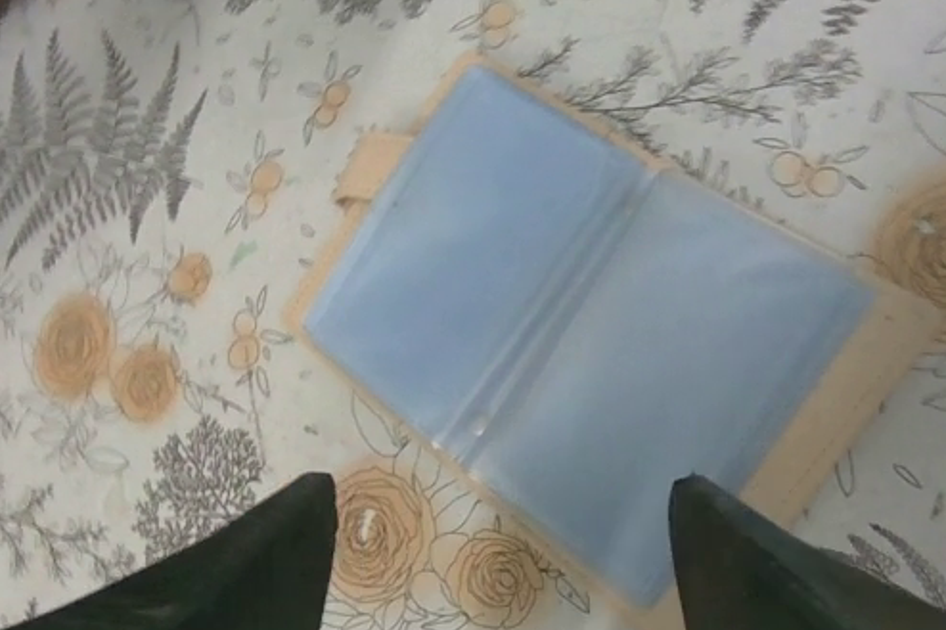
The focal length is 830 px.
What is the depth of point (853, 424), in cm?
19.5
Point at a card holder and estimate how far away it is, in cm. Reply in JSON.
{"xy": [602, 334], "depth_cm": 21.8}
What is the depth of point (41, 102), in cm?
33.7
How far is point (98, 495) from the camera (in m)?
0.288
